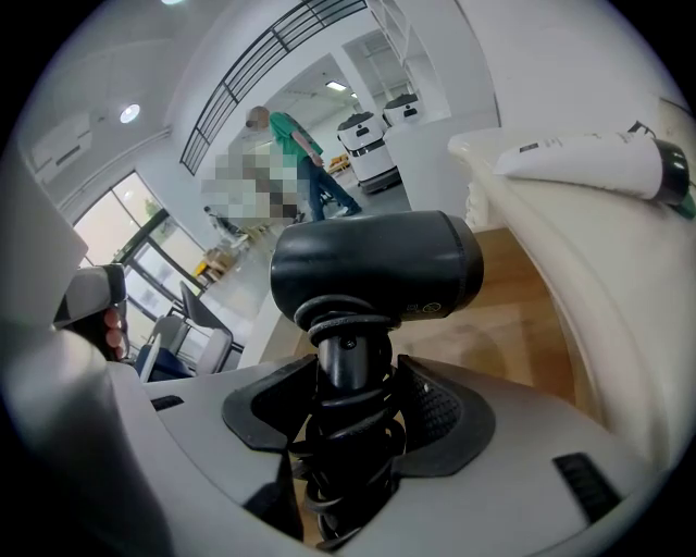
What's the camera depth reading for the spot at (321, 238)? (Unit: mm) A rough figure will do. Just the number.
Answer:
98
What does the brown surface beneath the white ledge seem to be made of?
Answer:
Wood, by the look of it
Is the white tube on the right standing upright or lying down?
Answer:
Lying down
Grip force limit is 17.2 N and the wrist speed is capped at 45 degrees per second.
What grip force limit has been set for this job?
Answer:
17.2 N
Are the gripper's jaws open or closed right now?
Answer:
The gripper looks closed around the upright of the black object.
